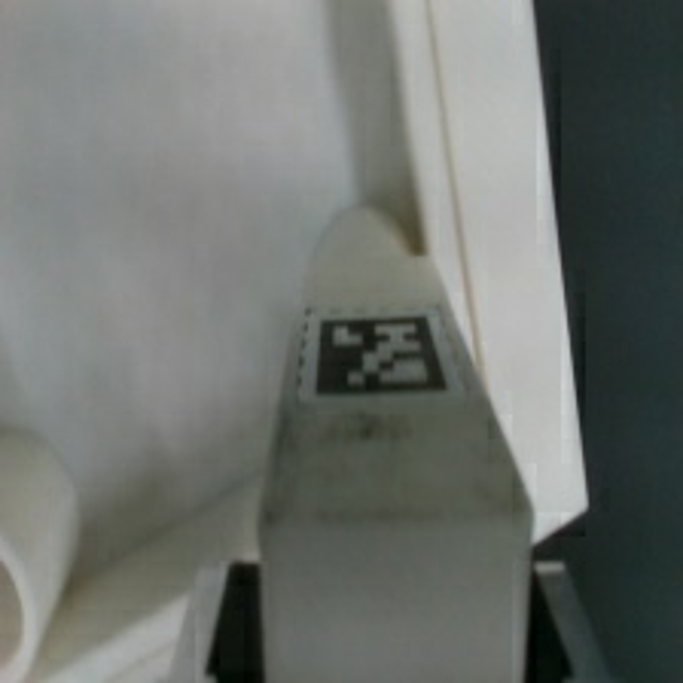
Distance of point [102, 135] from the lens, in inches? Somewhere near 5.2 in.
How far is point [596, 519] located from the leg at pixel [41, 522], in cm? Around 17.3 cm.
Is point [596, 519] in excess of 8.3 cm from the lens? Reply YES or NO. YES.
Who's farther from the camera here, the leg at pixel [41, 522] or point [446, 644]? I'd go with the leg at pixel [41, 522].
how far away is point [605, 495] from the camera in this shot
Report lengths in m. It's 0.162 m away.
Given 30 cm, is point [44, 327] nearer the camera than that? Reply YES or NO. YES.
